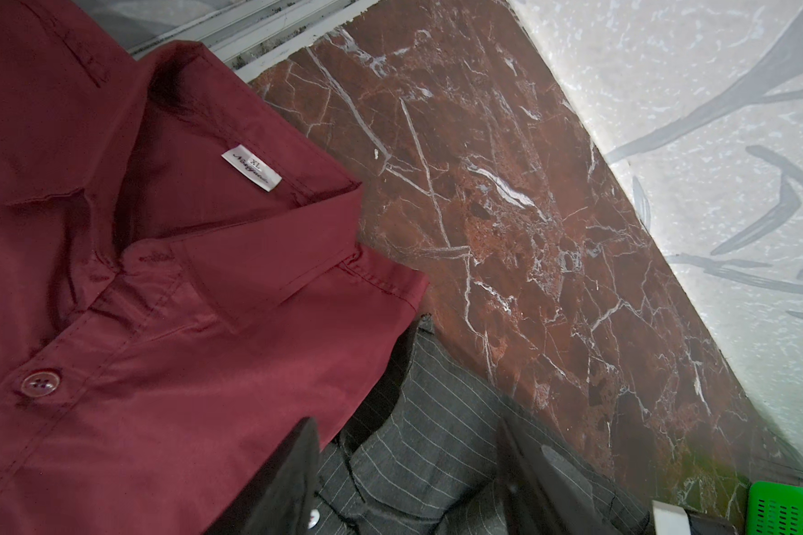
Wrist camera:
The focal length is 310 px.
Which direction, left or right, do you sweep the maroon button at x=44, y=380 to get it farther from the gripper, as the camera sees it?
left
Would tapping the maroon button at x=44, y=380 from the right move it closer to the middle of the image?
no
